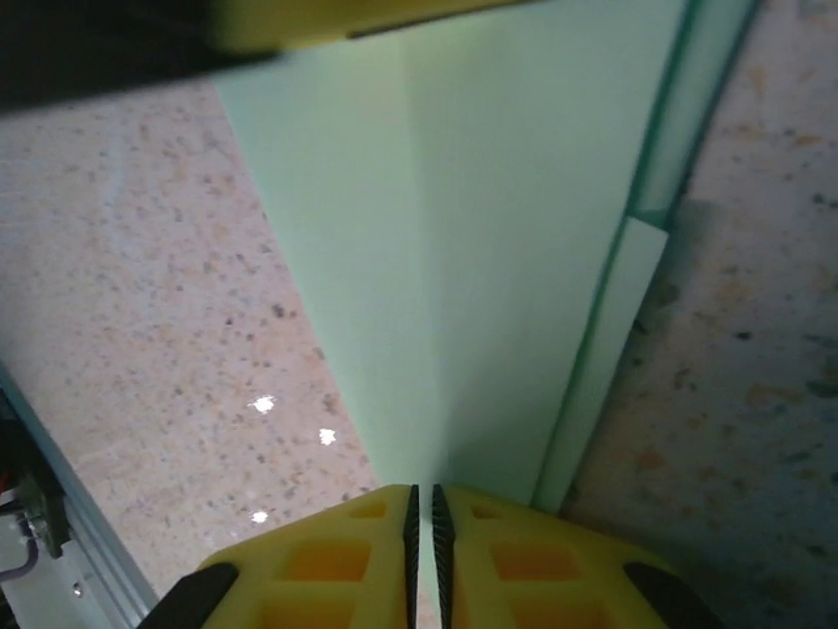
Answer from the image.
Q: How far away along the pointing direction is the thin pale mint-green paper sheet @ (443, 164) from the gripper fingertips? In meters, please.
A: 0.011 meters
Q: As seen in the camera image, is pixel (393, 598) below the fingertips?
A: yes
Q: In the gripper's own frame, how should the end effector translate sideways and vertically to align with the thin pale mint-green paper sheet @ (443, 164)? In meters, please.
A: 0.002 meters to the right; 0.059 meters up
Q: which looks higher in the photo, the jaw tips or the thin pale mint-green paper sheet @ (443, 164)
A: the thin pale mint-green paper sheet @ (443, 164)
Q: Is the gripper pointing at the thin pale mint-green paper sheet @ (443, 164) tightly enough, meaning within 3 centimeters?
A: no
